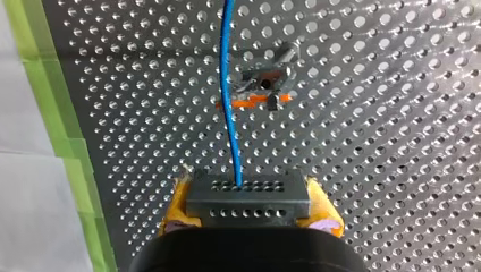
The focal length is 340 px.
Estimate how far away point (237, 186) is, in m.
0.120
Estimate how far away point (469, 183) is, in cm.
32.2
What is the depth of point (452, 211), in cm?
33.7
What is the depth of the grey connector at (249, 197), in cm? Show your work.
True size ~ 4.0 cm
Endpoints: (186, 197), (307, 197)
Size in pixels = 307 - 186 = 121 px
Depth = focal length * true size / size in pixels = 340 * 4.0 / 121 = 11.2 cm
